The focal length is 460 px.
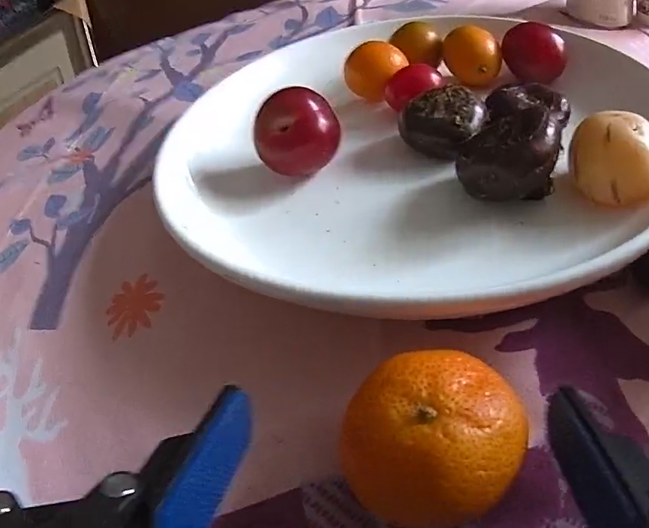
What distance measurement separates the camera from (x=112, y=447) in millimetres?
148

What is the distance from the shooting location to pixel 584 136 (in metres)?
0.150

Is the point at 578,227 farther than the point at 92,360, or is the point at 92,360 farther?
the point at 92,360

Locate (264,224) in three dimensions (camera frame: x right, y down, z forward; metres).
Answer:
(-0.025, -0.016, 0.194)

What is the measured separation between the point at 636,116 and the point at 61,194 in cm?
34.2

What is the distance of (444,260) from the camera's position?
0.524ft

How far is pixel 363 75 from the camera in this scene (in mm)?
239

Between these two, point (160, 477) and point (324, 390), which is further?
point (324, 390)

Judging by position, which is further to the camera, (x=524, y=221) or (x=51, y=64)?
(x=51, y=64)

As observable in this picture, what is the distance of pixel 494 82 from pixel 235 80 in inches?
6.10

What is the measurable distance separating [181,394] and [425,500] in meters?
0.100

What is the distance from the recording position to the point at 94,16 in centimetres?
91.3

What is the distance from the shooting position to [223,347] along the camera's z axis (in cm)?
16.7

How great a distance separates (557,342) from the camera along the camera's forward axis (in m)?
0.136

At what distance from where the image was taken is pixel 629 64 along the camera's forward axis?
19.7 cm

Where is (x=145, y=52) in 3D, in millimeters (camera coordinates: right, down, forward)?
(-216, -243, 471)

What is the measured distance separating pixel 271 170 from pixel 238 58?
0.220 meters

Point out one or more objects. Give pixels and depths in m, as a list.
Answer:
- yellow round fruit [618,159]: 0.139 m
- white plate [374,260]: 0.167 m
- tangerine [434,438]: 0.091 m
